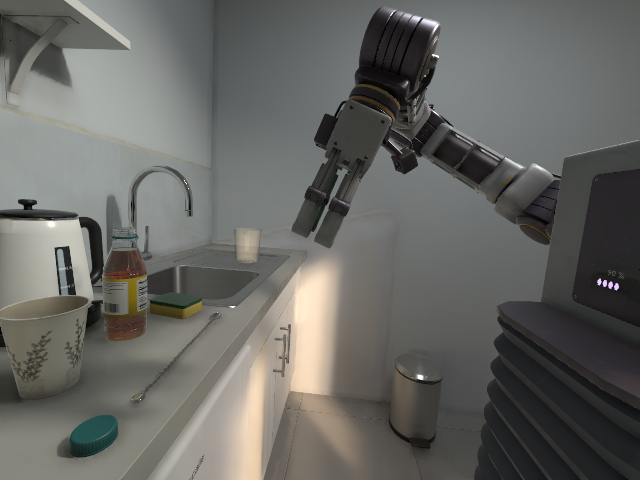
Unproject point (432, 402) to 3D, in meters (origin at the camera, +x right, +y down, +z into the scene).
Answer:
(0.566, 0.818, 1.385)

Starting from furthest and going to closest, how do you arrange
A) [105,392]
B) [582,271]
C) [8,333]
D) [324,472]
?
1. [324,472]
2. [582,271]
3. [105,392]
4. [8,333]

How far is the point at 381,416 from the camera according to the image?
158.5cm

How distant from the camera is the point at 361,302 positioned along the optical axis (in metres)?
1.647

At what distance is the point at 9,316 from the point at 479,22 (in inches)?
80.30

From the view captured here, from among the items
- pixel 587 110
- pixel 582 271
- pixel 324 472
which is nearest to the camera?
pixel 582 271

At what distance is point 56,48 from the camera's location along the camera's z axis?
2.405 ft

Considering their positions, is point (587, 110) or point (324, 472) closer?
point (324, 472)

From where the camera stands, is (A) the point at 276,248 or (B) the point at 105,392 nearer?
(B) the point at 105,392

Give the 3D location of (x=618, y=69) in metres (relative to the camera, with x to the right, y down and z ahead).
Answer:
(1.521, -0.869, 1.402)

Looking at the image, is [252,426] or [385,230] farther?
[385,230]

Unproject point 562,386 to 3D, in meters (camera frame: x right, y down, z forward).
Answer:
(0.276, 0.167, 0.313)

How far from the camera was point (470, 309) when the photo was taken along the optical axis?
5.251 feet

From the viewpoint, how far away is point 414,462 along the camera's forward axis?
130.7 cm

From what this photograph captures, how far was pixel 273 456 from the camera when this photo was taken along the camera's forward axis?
128.9 cm

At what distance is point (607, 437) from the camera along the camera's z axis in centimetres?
25.4

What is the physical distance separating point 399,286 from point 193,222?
47.43 inches

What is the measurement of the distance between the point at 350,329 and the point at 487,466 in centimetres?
124.9

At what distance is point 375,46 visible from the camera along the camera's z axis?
1.007ft

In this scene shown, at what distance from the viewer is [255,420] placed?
846 millimetres

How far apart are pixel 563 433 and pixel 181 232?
4.706ft

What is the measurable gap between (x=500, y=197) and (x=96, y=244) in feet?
2.937

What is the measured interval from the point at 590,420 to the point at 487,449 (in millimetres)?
221
